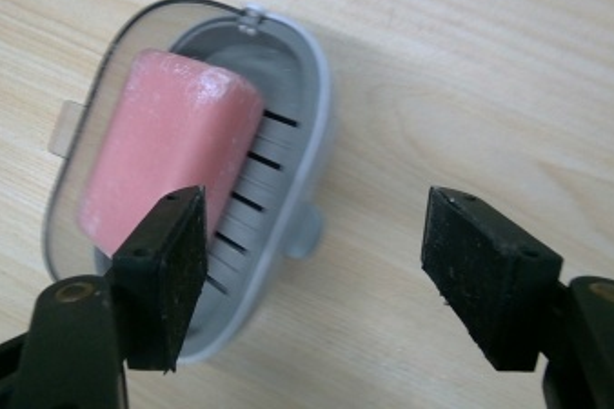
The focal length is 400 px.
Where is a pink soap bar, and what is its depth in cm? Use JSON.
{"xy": [188, 113], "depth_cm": 15.1}
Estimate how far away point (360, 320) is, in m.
0.187
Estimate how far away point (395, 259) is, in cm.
18.5
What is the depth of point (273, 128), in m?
0.162
